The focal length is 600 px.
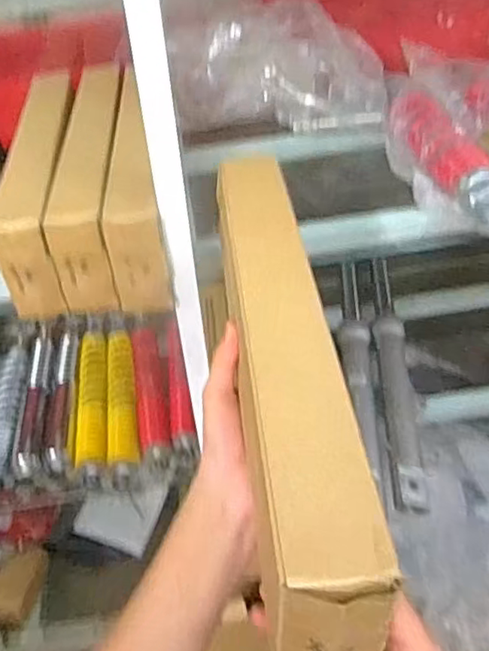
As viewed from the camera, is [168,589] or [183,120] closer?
[168,589]

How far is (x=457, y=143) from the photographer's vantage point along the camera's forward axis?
0.675 metres

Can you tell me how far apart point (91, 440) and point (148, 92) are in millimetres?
579

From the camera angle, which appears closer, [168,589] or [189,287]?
[168,589]

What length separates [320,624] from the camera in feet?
0.937

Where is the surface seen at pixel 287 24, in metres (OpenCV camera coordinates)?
(0.054, -0.396, 0.732)

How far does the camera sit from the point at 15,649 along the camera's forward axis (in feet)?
3.577

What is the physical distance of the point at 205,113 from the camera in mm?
836

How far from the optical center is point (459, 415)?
3.591 ft

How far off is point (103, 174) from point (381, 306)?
600 mm

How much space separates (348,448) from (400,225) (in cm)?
44.0

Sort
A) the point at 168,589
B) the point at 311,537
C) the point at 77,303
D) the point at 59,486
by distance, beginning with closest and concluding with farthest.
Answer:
the point at 311,537 → the point at 168,589 → the point at 77,303 → the point at 59,486

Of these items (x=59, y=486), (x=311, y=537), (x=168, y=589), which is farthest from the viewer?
(x=59, y=486)

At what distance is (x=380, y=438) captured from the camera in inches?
34.09

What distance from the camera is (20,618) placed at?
43.33 inches

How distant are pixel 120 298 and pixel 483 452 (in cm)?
79.1

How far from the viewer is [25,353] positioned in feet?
3.306

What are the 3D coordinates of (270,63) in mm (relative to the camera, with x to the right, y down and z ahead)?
(34, -362, 774)

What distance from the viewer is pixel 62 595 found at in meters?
1.125

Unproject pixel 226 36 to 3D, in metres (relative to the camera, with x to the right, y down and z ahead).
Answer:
(-0.023, -0.373, 0.715)

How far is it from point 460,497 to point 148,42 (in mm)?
975

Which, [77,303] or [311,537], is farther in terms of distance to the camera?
[77,303]

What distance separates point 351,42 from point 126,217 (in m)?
0.454
